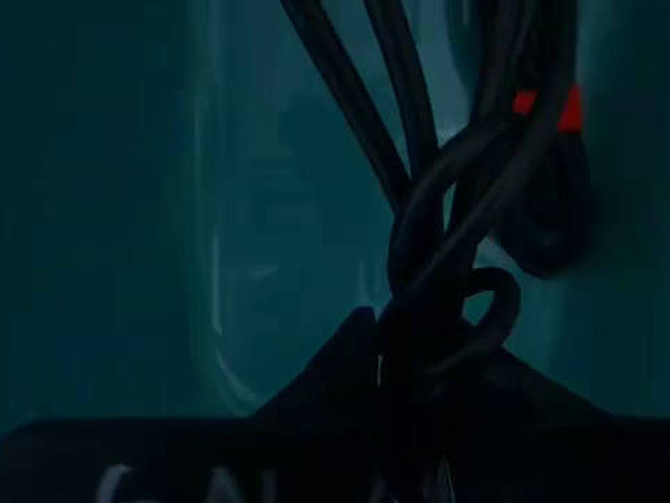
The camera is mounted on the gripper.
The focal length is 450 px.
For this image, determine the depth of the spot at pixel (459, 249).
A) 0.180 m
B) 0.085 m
B) 0.085 m

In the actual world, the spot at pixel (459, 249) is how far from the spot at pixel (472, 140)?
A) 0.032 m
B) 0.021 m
B) 0.021 m

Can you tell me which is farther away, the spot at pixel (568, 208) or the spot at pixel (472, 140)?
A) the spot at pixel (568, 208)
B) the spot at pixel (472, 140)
A) the spot at pixel (568, 208)

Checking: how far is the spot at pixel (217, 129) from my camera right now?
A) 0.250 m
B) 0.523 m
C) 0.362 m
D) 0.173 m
D) 0.173 m

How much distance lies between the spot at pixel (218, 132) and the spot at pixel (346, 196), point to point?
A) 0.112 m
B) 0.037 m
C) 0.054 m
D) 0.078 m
C) 0.054 m

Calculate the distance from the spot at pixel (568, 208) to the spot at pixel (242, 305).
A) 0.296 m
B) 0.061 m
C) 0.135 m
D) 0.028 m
C) 0.135 m

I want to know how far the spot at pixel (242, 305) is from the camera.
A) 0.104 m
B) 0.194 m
B) 0.194 m

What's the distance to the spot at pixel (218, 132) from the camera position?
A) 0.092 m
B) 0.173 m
B) 0.173 m

